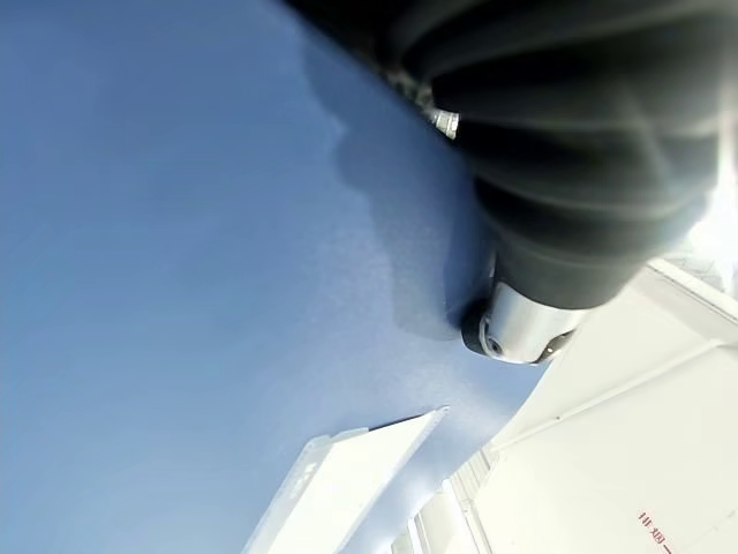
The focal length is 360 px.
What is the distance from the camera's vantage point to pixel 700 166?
0.048 m

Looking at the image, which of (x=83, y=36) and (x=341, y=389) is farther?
(x=341, y=389)

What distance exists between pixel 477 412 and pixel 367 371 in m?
0.075

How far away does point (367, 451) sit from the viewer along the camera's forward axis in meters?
0.147

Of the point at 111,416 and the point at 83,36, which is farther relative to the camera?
the point at 111,416

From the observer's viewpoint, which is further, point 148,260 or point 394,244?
point 394,244

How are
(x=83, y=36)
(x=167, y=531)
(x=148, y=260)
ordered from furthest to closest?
(x=167, y=531), (x=148, y=260), (x=83, y=36)

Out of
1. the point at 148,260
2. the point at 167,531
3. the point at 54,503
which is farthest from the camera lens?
the point at 167,531

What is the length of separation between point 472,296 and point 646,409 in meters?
1.643

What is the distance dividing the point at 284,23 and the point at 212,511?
13.7 centimetres

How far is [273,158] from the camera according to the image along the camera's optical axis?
65 mm

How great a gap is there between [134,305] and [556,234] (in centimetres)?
8.1

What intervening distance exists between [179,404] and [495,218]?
85 millimetres

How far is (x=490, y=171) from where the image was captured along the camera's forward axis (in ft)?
0.224

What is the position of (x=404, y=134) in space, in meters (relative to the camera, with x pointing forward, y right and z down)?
(0.072, 0.005, -0.033)

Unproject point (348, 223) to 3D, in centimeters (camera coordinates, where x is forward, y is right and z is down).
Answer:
(8.0, -0.6, -1.6)

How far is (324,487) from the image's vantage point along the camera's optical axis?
0.149 m

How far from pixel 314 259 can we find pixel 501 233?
42mm

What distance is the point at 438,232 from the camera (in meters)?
0.093

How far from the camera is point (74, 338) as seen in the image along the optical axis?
0.218 feet

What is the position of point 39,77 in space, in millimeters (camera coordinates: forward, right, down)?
(46, -44, -28)

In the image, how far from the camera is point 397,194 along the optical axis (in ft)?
0.265

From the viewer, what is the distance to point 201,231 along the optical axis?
0.219ft
